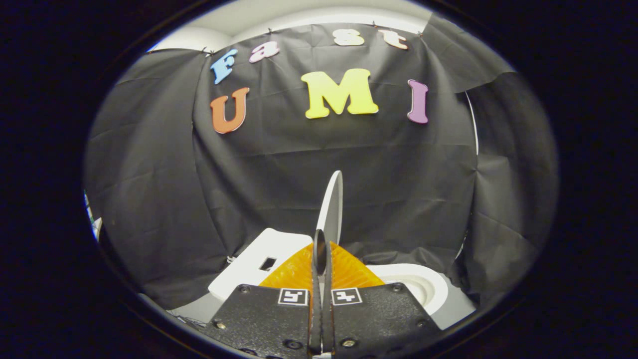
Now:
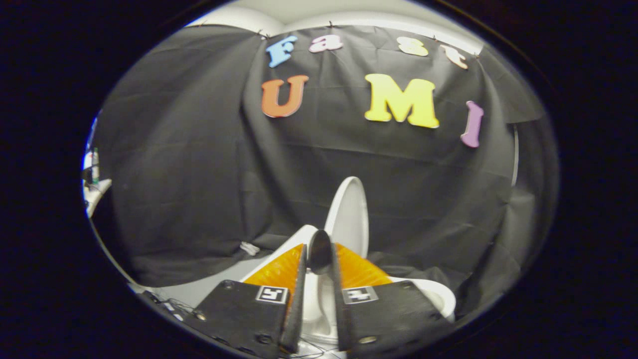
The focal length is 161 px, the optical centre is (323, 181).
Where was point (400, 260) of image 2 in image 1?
[381, 247]
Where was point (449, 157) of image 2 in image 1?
[399, 138]
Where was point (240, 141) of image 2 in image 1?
[200, 161]
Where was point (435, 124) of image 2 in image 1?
[375, 109]
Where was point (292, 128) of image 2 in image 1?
[243, 140]
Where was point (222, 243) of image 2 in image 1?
[209, 260]
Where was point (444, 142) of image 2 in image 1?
[390, 124]
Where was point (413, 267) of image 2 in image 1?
[397, 251]
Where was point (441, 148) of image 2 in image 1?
[388, 131]
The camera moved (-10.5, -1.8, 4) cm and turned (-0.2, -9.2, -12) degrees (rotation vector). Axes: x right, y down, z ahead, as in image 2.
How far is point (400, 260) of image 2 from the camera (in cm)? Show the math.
Same point in image 1: (381, 247)
Lens distortion: too large to triangulate
Depth by eye ≈ 96.6 cm
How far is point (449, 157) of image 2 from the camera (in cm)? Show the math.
Same point in image 1: (399, 138)
Lens distortion: too large to triangulate
Depth by eye ≈ 69.6 cm
